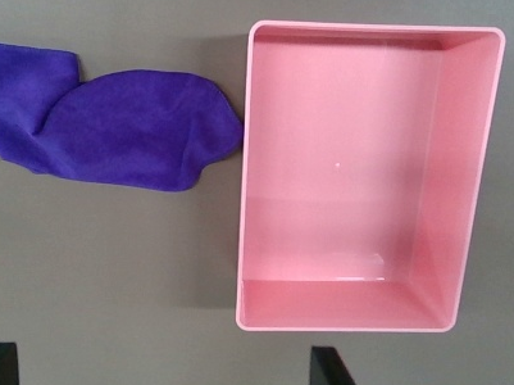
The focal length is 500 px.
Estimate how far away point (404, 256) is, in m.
0.623
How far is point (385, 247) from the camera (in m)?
0.620
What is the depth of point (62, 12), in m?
0.545
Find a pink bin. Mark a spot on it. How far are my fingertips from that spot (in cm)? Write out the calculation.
Where the fingertips would meet: pixel (169, 356), depth: about 16.4 cm
Pink bin: pixel (368, 118), depth: about 57.6 cm
Forward = object depth - fingertip depth = 57.6 - 16.4 = 41.2 cm
Right of the fingertips: about 20.5 cm
Down from the fingertips: about -12.6 cm
Distance = sqrt(forward^2 + right^2 + down^2) = sqrt(41.2^2 + 20.5^2 + (-12.6)^2) = 47.7 cm
